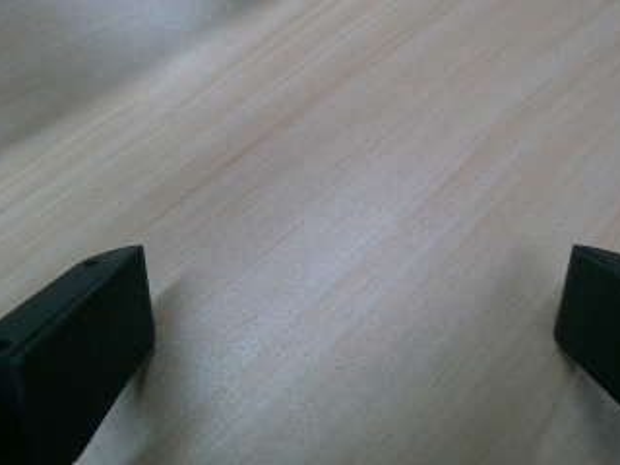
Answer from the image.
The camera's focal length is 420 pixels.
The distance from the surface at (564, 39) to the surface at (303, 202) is 14 cm.
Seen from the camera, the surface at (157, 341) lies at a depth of 13 cm.
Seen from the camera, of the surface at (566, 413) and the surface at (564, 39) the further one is the surface at (564, 39).
